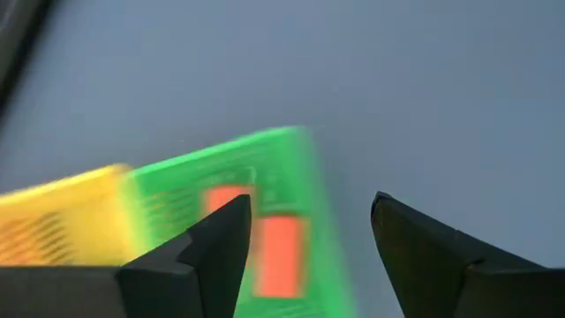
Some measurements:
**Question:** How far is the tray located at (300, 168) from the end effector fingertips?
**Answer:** 11.9 cm

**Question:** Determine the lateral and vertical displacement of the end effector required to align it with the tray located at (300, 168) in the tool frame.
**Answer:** right 0.2 cm / down 2.7 cm

